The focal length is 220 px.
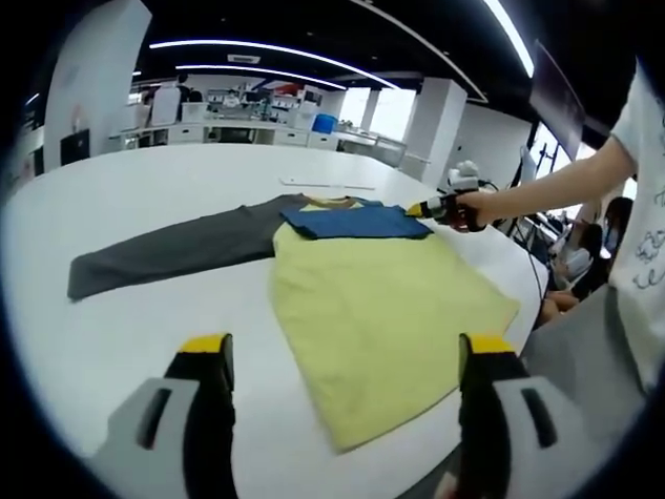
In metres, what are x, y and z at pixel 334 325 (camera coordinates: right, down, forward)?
(0.002, 0.076, 0.213)

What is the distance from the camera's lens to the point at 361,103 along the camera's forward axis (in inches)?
230.93

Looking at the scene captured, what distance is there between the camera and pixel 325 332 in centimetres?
20.2

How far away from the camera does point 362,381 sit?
164 millimetres

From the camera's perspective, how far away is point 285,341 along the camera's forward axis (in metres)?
0.186

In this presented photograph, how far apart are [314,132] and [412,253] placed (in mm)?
2450

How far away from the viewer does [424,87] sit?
3611 mm

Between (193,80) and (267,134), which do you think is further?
(193,80)

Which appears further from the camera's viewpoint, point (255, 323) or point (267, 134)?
point (267, 134)

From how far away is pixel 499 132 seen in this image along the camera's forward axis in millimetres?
3461

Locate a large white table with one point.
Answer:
[124, 217]

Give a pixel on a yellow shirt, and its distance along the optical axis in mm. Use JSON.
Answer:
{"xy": [387, 312], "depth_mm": 241}

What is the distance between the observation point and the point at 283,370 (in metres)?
0.161

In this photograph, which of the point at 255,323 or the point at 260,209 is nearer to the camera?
the point at 255,323

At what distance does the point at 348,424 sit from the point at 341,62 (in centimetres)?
620.6

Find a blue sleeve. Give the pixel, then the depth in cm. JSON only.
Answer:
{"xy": [360, 222], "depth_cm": 41.7}

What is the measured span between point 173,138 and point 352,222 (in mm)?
2266

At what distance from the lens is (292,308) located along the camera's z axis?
0.219 meters

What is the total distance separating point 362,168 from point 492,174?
15.628 feet

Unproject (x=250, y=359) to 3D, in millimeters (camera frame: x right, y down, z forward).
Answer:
(-70, 93, 162)
